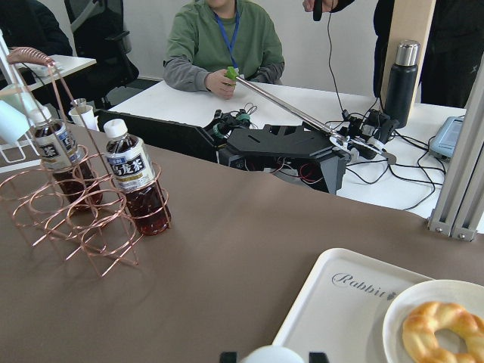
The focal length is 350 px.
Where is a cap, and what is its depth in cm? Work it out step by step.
Location: (115, 128)
Edges: (105, 132), (125, 124)
Size in pixels = √((125 - 105)² + (132 - 124)²) = 22 px
Physical size ≈ 3.0 cm
Depth = focal length · physical size / size in pixels = 350 · 3.0 / 22 = 47.7 cm
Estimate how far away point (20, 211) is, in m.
0.725
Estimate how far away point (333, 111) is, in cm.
118.0
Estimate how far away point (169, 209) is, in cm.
68.5
